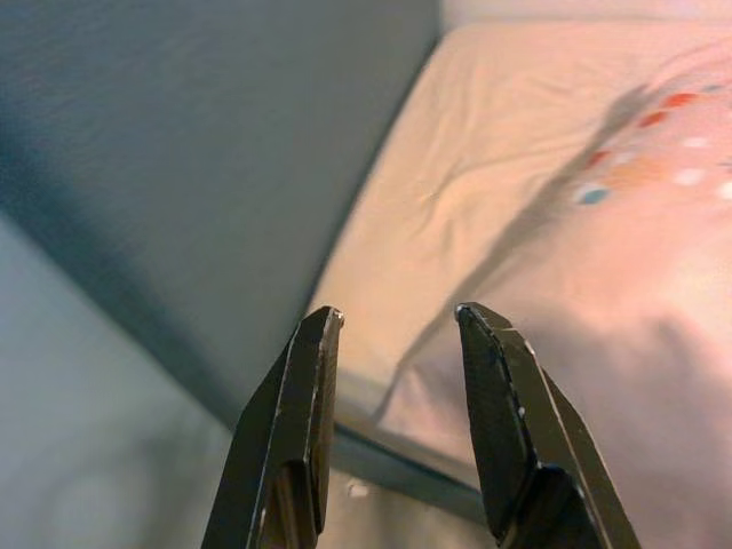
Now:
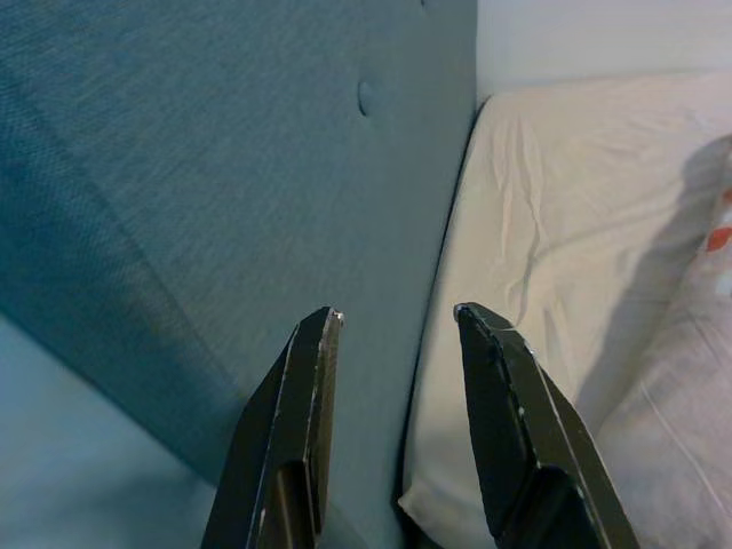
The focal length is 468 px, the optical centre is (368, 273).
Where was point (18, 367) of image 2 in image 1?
out of view
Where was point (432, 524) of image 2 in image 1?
hidden
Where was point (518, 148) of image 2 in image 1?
[465, 77]
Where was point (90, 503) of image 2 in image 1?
out of view
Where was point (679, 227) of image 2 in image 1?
[589, 159]
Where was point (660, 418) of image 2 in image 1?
[495, 296]
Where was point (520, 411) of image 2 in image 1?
on the gripper
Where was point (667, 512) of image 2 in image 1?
hidden
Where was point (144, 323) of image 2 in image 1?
out of view
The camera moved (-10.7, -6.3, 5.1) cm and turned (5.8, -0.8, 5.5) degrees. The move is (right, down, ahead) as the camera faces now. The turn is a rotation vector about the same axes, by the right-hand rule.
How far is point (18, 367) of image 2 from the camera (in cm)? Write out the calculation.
Same point in image 1: out of view, so can't triangulate
Depth by eye ≈ 19.8 cm
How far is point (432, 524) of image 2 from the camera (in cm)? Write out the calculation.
Same point in image 1: hidden, so can't triangulate
Depth by eye ≈ 46.6 cm
